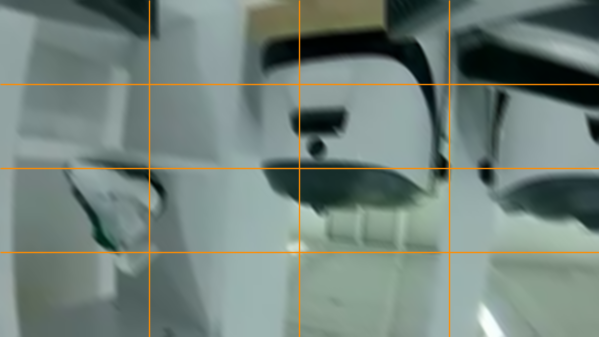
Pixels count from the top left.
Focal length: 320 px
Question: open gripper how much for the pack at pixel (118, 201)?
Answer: 72 mm

